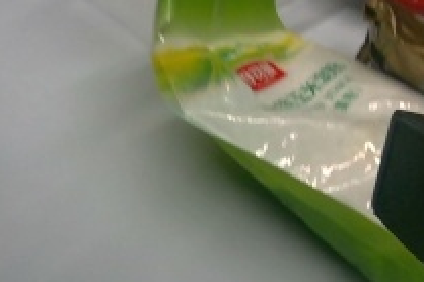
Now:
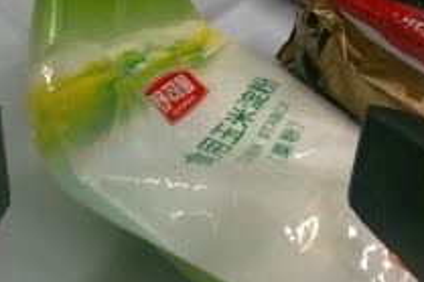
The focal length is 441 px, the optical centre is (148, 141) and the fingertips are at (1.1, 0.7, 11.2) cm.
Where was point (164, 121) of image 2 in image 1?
[248, 89]
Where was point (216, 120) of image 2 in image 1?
[290, 90]
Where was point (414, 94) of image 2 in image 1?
out of view
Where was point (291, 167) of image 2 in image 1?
[347, 114]
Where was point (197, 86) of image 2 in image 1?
[278, 71]
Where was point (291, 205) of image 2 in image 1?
[346, 135]
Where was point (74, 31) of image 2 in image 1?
[182, 27]
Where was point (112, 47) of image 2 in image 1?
[211, 43]
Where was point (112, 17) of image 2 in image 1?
[211, 21]
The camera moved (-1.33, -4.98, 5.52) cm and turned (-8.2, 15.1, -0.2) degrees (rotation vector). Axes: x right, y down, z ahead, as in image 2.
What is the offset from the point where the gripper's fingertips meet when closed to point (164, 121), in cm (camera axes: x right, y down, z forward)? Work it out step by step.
In image 1: (248, 89)
Lens distortion: small
With the camera's turn undone = (248, 89) rotated by (8.2, -15.1, 0.2) degrees = (131, 25)
Parallax in y = 25 - 121 = -96 px
Pixels from centre = 25 - 141 = -116 px
Depth = (focal length * move down - pixels from centre * move ahead) / parallax = (441 * (-4.98) - (-116) * 5.52) / (-96) = (-2196.18 - (-640.32)) / (-96) = -1555.86 / (-96) = 16.2 cm
Right of the camera = (x - centre x) * depth / focal length = (164 - 148) * 16.2 / 441 = 0.6 cm
Down from the camera = (y - centre y) * depth / focal length = (121 - 141) * 16.2 / 441 = -0.7 cm
Offset = (right, down, depth) - fingertips = (0.6, -0.7, 16.2) - (1.1, 0.7, 11.2) = (-0.5, -1.4, 5.0) cm
Between the fingers? no
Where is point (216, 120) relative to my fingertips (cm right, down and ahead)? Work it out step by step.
In image 1: (290, 90)
Lens distortion: small
With the camera's turn undone = (290, 90) rotated by (8.2, -15.1, 0.2) degrees = (171, 29)
Parallax in y = 29 - 120 = -91 px
Pixels from centre = 29 - 141 = -112 px
Depth = (focal length * move down - pixels from centre * move ahead) / parallax = (441 * (-4.98) - (-112) * 5.52) / (-91) = (-2196.18 - (-618.24)) / (-91) = -1577.94 / (-91) = 17.3 cm
Right of the camera = (x - centre x) * depth / focal length = (216 - 148) * 17.3 / 441 = 2.7 cm
Down from the camera = (y - centre y) * depth / focal length = (120 - 141) * 17.3 / 441 = -0.8 cm
Offset = (right, down, depth) - fingertips = (2.7, -0.8, 17.3) - (1.1, 0.7, 11.2) = (1.6, -1.5, 6.1) cm
Between the fingers? no
